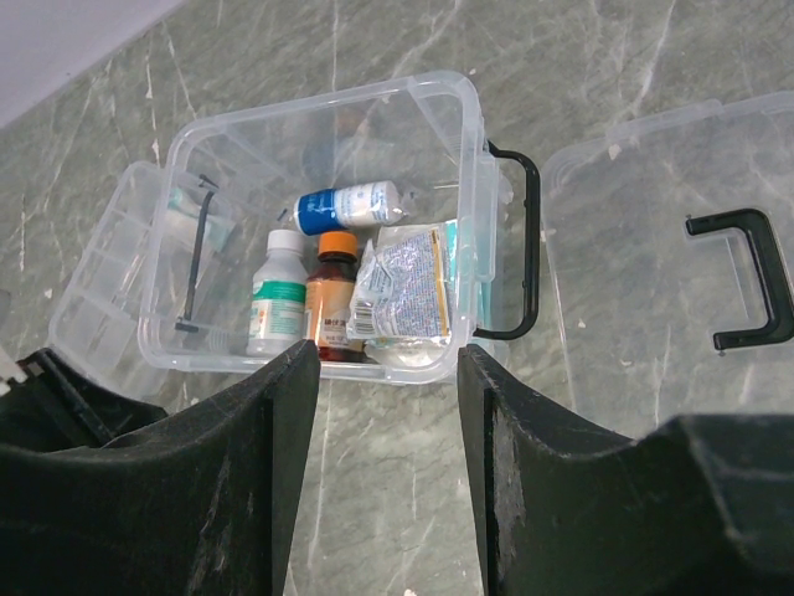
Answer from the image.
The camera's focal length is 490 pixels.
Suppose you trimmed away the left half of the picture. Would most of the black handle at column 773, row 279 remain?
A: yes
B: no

A

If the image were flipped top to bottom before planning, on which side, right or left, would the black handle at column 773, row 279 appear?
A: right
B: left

A

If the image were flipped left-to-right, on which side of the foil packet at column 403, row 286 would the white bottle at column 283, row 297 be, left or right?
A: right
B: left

A

